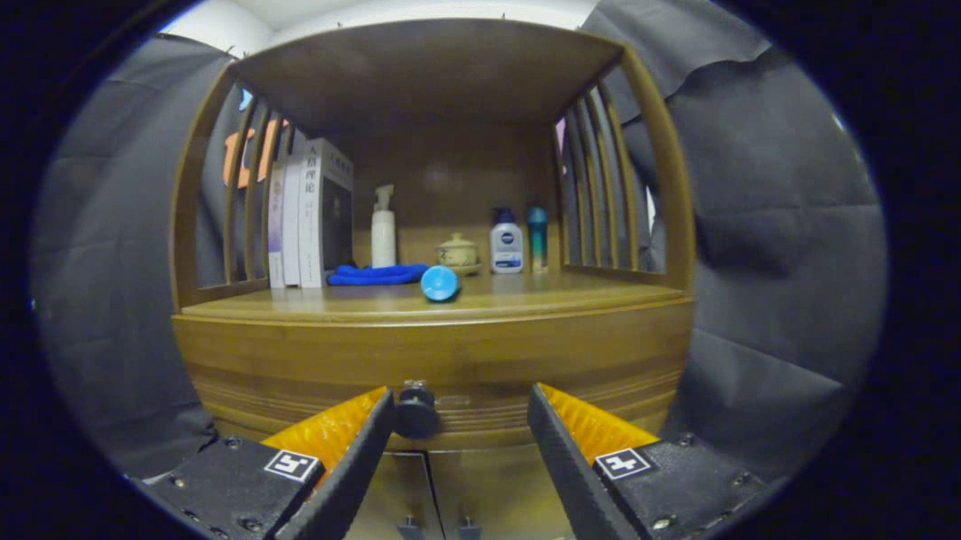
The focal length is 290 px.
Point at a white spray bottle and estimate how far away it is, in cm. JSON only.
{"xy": [384, 228], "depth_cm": 51.0}
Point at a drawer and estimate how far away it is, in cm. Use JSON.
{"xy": [455, 371], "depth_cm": 20.9}
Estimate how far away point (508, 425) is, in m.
0.213
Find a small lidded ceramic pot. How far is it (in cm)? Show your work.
Location: (456, 251)
Edges: (439, 244), (480, 264)
Size in the image = sqrt((480 - 439)^2 + (264 - 244)^2) = 46 px
Physical size: about 8.3 cm
Distance = focal length * physical size / size in the image = 290 * 8.3 / 46 = 52.3 cm
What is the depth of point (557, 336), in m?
0.212
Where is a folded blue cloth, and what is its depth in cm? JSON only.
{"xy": [376, 274], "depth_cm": 42.1}
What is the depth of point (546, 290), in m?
0.299
